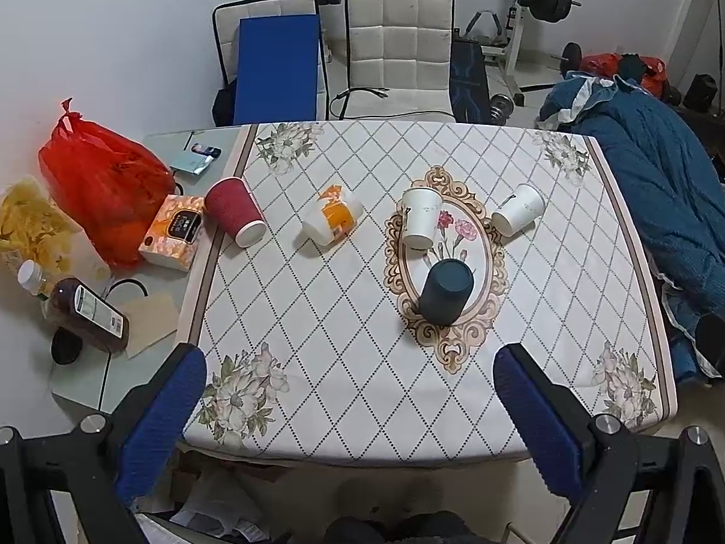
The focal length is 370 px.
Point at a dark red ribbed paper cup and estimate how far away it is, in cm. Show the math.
Pixel: (230, 204)
Edges: (217, 223), (254, 201)
Apparent size = sqrt((254 - 217)^2 + (223 - 201)^2) = 43 px
Physical size: about 7.6 cm
Depth = focal length * physical size / apparent size = 370 * 7.6 / 43 = 65.4 cm
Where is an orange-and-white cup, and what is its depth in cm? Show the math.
Pixel: (333, 215)
Edges: (308, 235), (355, 195)
Apparent size = sqrt((355 - 308)^2 + (235 - 195)^2) = 62 px
Physical size: about 10.2 cm
Depth = focal length * physical size / apparent size = 370 * 10.2 / 62 = 60.9 cm
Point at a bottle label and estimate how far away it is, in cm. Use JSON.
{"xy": [90, 304], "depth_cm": 46.1}
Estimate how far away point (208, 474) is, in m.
0.943
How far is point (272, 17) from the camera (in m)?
1.118
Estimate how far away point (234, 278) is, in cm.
61.4
